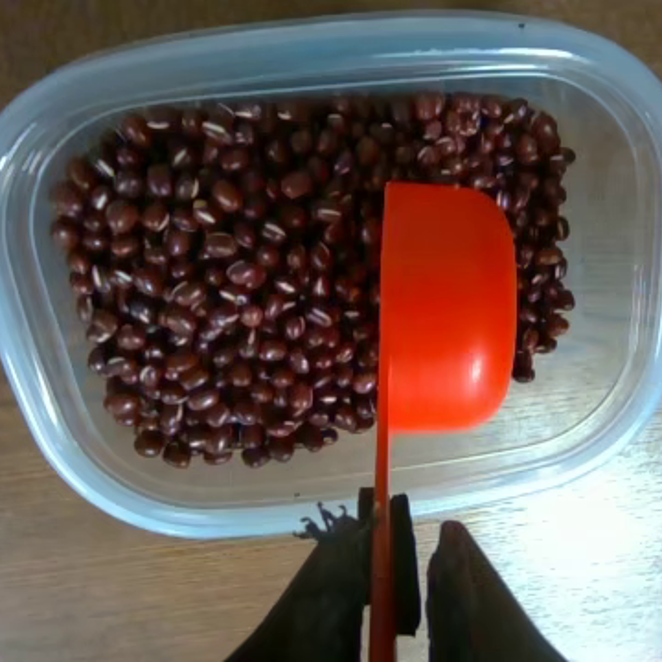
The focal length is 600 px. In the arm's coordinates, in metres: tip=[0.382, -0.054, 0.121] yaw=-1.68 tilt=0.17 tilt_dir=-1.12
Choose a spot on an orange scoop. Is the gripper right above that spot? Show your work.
Orange scoop: pixel (449, 256)
Where the gripper would land: (378, 419)
Error right in the picture ≈ 0.016 m
Error up in the picture ≈ 0.036 m
Picture right, in the arm's axes = (cos(yaw), sin(yaw)) = (cos(-1.68), sin(-1.68)) = (-0.109, -0.994)
Picture up, in the arm's axes = (-sin(yaw), cos(yaw)) = (0.994, -0.109)
Move = error right × picture right + error up × picture up = 0.016 × (-0.109, -0.994) + 0.036 × (0.994, -0.109) = (0.034, -0.020) m
Goal = tip + move = (0.382, -0.054) + (0.034, -0.020) = (0.416, -0.074) m
Length of the move = √(0.034² + (-0.020)²) = 0.039 m
Lined up (within 0.02 m)? 0.039 ≥ 0.02, so no
